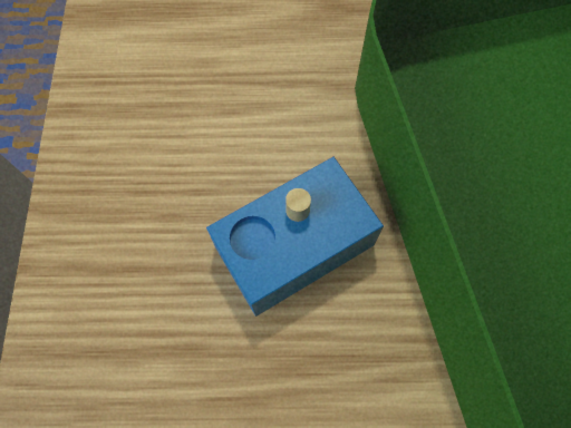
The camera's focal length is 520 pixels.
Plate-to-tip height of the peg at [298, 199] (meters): 0.014 m
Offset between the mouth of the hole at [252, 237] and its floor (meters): 0.005 m
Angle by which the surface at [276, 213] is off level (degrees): 0 degrees
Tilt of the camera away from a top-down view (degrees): 21 degrees
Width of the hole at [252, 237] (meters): 0.023 m
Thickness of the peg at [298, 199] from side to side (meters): 0.012 m
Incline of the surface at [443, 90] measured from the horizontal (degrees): 0 degrees
